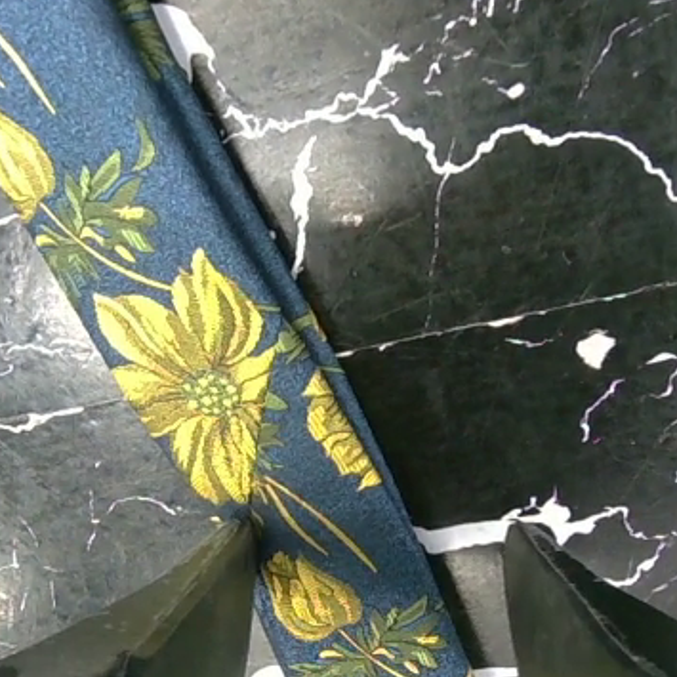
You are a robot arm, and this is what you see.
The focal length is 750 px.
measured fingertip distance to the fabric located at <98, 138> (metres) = 0.087
